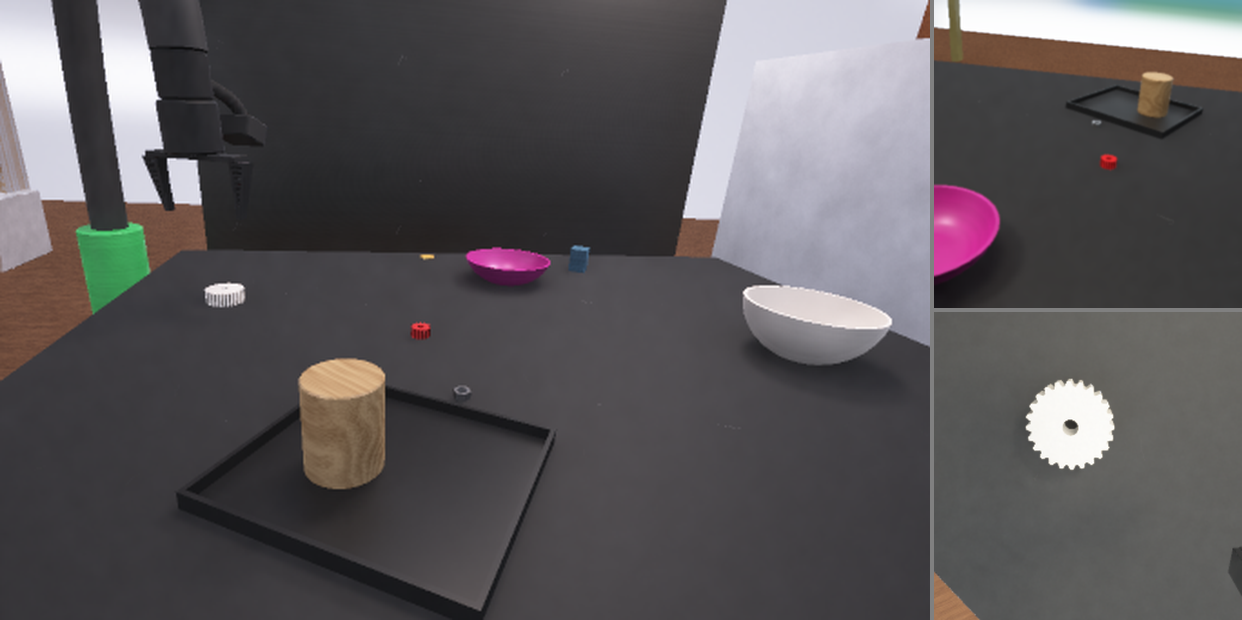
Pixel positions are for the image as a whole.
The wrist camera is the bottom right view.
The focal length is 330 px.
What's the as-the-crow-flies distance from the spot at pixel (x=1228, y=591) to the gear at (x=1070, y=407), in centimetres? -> 15.9
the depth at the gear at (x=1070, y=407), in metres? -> 0.161
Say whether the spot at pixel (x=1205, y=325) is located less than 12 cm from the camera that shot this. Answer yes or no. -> No.
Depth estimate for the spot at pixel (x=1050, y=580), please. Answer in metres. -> 0.209
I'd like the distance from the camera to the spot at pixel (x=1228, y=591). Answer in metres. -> 0.212
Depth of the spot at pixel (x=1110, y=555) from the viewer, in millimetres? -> 203
